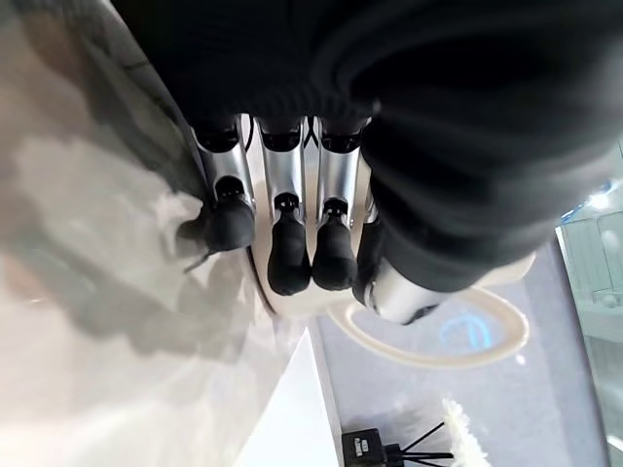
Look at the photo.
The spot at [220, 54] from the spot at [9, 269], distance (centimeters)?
Looks like 5.4 centimeters.
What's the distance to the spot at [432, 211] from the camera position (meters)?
0.067 meters from the camera.
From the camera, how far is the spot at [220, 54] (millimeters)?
63 millimeters from the camera.
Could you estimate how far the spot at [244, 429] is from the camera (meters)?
I'd say 0.138 meters.
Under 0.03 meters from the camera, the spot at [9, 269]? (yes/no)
no
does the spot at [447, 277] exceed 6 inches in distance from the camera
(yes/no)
no
